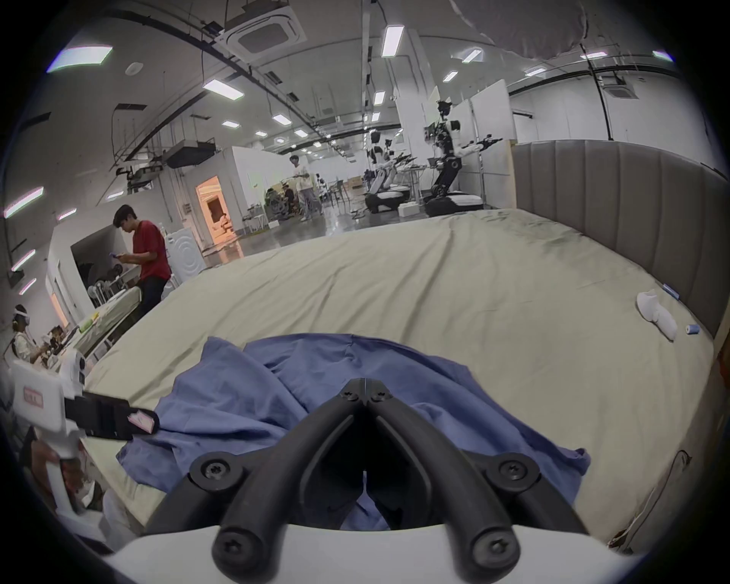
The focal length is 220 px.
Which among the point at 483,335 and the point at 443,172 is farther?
the point at 443,172

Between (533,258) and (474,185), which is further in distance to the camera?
(474,185)

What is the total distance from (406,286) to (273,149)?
28.146 ft

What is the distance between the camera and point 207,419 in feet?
0.67

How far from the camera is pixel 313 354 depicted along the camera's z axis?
302 mm

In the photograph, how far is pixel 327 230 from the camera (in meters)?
3.62

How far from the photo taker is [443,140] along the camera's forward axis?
1.98m

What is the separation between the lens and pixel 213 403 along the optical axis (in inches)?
9.48

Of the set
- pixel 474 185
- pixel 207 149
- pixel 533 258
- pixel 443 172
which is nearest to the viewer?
pixel 533 258

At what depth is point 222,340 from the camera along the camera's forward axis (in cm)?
35.8

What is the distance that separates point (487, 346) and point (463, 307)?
0.319 feet

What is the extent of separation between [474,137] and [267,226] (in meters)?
5.77

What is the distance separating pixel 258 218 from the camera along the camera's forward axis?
5832 millimetres

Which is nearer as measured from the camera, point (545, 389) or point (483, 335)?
point (545, 389)

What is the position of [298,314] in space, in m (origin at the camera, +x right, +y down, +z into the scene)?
(-0.137, 0.045, 0.432)

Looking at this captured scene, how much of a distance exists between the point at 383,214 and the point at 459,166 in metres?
1.88

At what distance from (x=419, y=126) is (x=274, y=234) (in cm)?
477.7

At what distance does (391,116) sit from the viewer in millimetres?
5744

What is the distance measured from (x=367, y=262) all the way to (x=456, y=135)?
2.21 m

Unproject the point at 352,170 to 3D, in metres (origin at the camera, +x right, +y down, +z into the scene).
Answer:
(-0.425, -4.100, 6.497)

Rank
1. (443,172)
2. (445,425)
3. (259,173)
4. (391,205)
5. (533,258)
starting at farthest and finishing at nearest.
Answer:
1. (259,173)
2. (391,205)
3. (443,172)
4. (533,258)
5. (445,425)

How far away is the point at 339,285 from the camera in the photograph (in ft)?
1.69

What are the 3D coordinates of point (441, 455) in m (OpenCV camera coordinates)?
(0.025, 0.054, 0.055)
